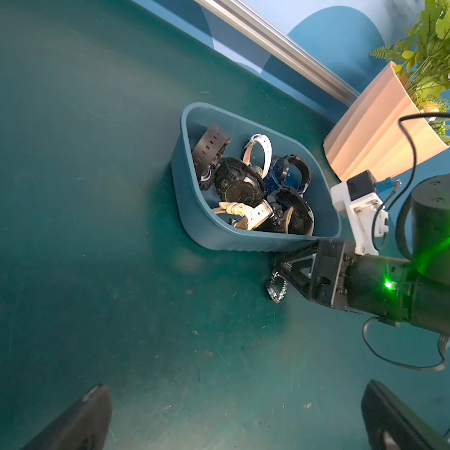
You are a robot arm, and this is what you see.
[INFO] hand lateral shift for the storage box located at (193, 218) (m): left: 0.046
[INFO] jaw tips to the storage box located at (193, 218) forward along the gripper's pointing direction (m): 0.174
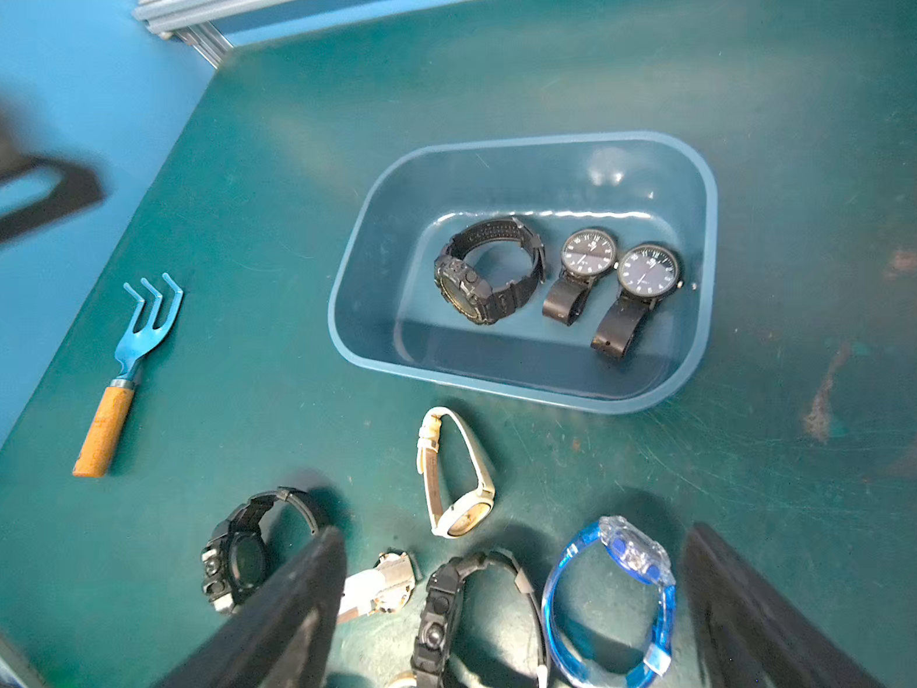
[INFO] hand lateral shift for the white watch located at (452, 473) (m): left: 0.036
[INFO] jaw tips to the white watch located at (452, 473) forward along the gripper's pointing direction (m): 0.148
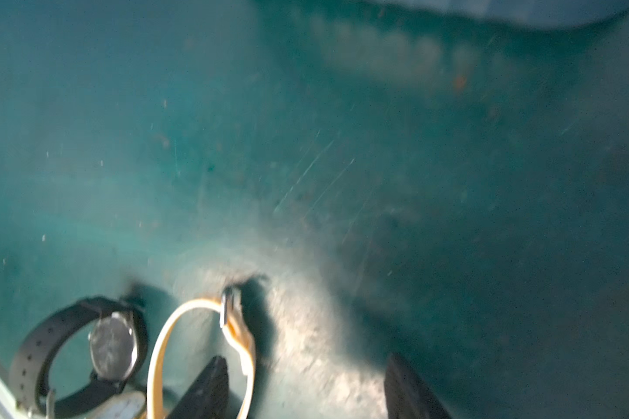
[INFO] hand lateral shift for the cream-strapped watch located at (239, 335) (m): left: 0.030
[INFO] jaw tips to the cream-strapped watch located at (239, 335) forward along the gripper's pointing direction (m): 0.040
